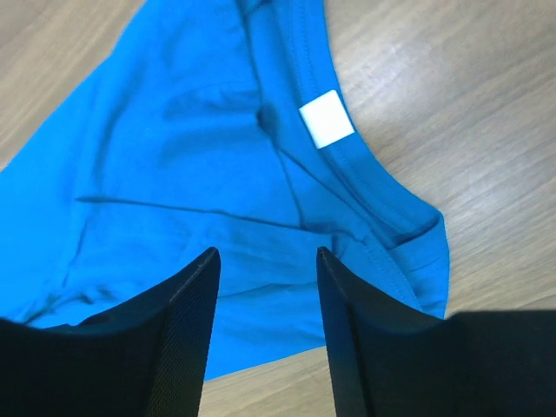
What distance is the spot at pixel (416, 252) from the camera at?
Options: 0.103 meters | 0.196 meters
0.196 meters
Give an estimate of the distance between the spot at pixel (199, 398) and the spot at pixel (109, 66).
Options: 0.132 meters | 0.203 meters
0.203 meters
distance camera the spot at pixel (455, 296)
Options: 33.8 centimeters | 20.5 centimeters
20.5 centimeters
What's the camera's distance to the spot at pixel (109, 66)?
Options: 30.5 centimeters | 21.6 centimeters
21.6 centimeters
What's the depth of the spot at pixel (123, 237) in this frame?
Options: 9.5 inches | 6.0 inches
9.5 inches
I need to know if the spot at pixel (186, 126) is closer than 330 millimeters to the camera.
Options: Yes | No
Yes
